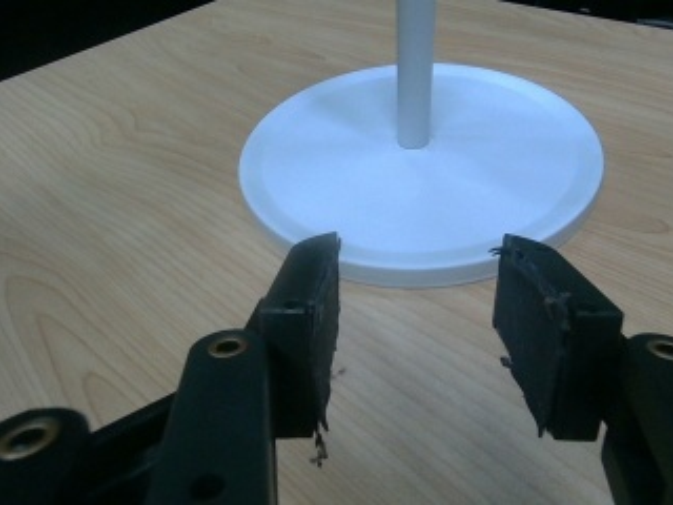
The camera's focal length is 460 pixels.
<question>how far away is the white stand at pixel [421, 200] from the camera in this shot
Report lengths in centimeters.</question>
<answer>Roughly 23.7 centimetres.</answer>
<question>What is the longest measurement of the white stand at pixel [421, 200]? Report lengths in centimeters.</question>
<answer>Roughly 19.8 centimetres at its longest.</answer>
